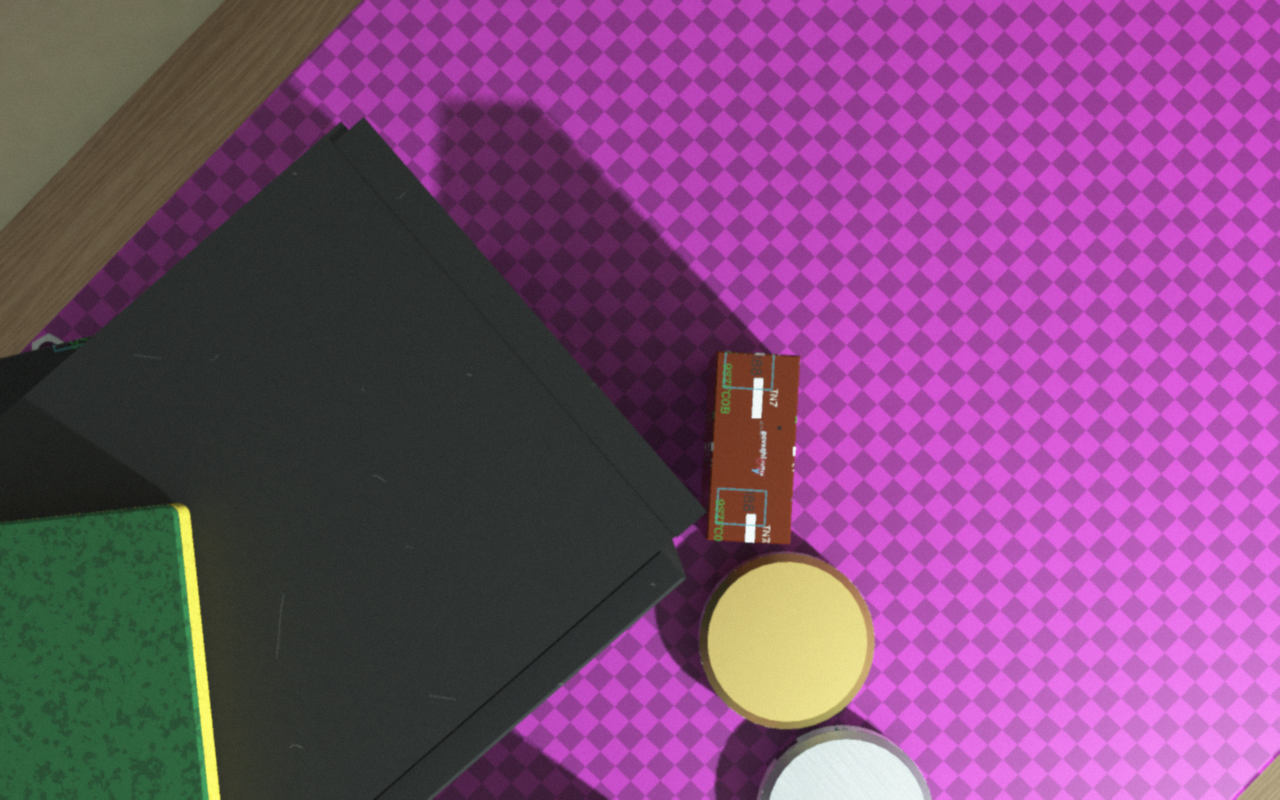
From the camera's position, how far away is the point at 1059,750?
1.499 metres

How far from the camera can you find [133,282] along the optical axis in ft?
4.929

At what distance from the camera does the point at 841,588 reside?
4.807ft

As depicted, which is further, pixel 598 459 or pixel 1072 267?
pixel 1072 267

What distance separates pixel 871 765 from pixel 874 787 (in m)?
0.011

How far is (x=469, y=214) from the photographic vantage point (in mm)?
1503

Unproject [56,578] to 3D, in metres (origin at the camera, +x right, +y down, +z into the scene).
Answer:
(-0.168, 0.051, 0.873)

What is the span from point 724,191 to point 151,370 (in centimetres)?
63.8

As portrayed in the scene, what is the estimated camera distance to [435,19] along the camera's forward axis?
150.4cm

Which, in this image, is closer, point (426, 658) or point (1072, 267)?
point (426, 658)

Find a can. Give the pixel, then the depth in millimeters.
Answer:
(786,640), 1465 millimeters

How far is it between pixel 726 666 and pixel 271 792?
586 mm

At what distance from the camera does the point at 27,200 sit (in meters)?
2.438

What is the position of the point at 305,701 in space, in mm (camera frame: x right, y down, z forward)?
(-99, 89, 899)

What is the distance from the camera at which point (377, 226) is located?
901mm

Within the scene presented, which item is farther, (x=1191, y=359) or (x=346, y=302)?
(x=1191, y=359)

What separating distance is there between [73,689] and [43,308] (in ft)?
5.285

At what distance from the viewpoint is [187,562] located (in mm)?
884
